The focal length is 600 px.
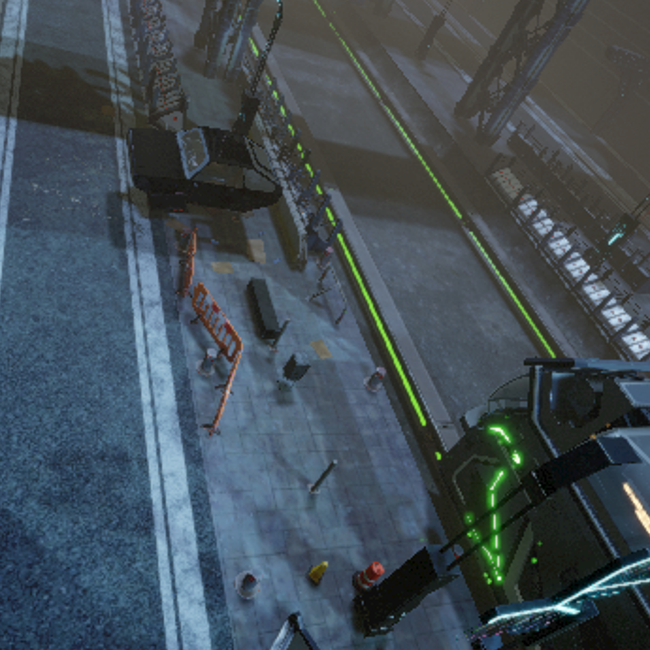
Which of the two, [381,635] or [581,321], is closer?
[381,635]

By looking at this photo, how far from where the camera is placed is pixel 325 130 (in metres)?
26.6

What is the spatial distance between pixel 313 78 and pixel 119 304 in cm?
2118

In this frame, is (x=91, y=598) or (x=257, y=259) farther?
(x=257, y=259)

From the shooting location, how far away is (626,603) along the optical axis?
9.73 meters

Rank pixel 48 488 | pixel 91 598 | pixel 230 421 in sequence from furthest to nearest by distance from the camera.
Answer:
pixel 230 421, pixel 48 488, pixel 91 598

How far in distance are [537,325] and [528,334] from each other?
47 cm

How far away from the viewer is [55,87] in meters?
18.4

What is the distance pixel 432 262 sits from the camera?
22572mm

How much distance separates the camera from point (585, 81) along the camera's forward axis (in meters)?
40.7

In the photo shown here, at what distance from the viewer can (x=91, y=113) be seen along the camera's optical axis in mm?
18231

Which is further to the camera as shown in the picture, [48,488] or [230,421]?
[230,421]

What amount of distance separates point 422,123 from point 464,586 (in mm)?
23844

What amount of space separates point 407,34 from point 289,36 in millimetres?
9458

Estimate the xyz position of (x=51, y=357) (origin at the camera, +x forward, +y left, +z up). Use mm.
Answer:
(11840, 5570, -628)

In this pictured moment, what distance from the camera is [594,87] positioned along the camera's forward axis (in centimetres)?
4013

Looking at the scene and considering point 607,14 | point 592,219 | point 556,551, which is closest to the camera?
point 556,551

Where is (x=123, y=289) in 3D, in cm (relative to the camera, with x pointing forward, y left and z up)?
(1387, 480, 87)

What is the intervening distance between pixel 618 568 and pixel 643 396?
5887 mm

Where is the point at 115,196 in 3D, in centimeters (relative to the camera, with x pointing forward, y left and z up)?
(1602, 579, 355)

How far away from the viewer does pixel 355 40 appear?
34815 millimetres

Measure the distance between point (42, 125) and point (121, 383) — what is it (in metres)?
9.42

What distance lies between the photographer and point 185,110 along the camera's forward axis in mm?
18989
